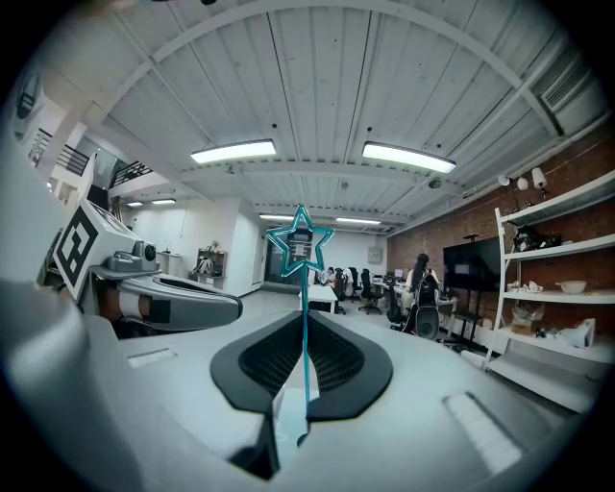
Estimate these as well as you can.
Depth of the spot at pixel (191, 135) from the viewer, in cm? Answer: The depth is 148.9 centimeters.
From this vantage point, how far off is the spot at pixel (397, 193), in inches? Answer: It's roughly 107.6 inches from the lens.
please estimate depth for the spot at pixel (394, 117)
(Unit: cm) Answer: Approximately 115.0 centimeters.
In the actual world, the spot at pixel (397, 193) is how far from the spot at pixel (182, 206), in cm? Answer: Roughly 597.4 centimeters.
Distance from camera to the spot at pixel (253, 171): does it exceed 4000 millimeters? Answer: Nope
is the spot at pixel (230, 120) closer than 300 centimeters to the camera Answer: Yep
